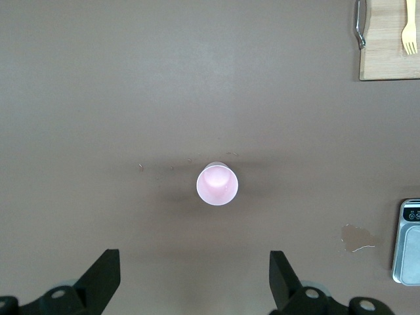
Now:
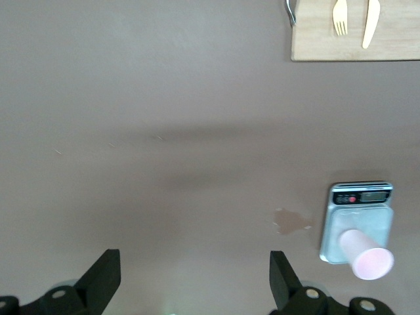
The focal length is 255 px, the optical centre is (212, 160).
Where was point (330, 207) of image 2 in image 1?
[401, 224]
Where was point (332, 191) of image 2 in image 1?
[403, 207]
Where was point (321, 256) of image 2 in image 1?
[394, 276]
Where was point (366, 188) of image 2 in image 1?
out of view
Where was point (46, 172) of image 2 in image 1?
[128, 185]
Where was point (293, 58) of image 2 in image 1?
[361, 77]
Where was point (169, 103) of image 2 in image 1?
[244, 121]
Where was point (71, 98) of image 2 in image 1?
[157, 117]
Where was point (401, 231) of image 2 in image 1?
out of view
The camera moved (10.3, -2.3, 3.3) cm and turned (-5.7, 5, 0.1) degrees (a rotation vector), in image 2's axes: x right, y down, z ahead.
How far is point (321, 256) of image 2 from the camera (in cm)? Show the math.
In image 1: (394, 276)
Lens distortion: small
Without the rotation = (394, 276) rotated by (5.7, -5, -0.1) degrees = (357, 241)
Shift in x = 357 - 321 = 36 px
Pixels from centre = 357 - 212 = 145 px
Depth = (focal length · move right - pixels from centre · move ahead) / shift = (255 · 10.3 - 145 · 3.3) / 36 = (2626.5 - 478.5) / 36 = 2148 / 36 = 59.7 cm
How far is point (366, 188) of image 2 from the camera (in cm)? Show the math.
In image 1: out of view, so can't triangulate
Estimated depth ≈ 56.1 cm
